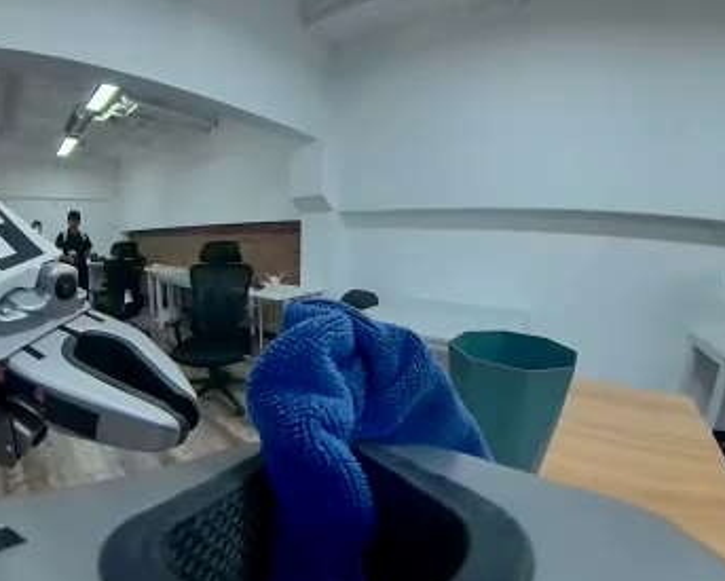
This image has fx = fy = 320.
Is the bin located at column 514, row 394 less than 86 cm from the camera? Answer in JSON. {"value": true}
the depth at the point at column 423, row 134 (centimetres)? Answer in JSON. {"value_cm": 244.6}
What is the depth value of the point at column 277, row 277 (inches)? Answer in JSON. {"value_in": 128.5}
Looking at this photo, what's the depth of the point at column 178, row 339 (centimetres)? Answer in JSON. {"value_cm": 221.8}
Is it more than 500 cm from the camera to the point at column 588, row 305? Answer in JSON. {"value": false}
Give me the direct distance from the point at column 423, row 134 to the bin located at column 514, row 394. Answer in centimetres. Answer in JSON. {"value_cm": 244.3}
